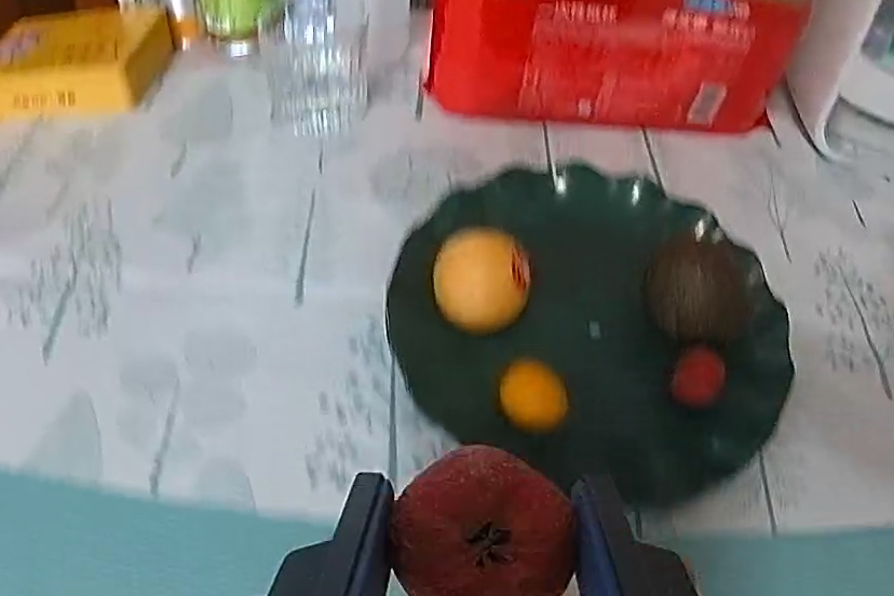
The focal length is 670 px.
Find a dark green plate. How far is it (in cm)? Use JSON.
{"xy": [584, 459], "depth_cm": 34.0}
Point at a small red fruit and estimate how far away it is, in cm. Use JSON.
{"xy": [698, 377], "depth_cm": 34.8}
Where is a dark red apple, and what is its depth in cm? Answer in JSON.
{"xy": [482, 538], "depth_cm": 10.5}
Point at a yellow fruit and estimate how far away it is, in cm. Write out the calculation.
Pixel: (482, 278)
Endpoints: (481, 227), (481, 334)
Size in pixels = 334 - 227 = 107 px
True size ≈ 5.9 cm
Distance = focal length × true size / size in pixels = 670 × 5.9 / 107 = 36.9 cm
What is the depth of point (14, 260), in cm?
39.2
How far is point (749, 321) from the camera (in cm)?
38.9
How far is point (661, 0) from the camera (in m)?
0.399
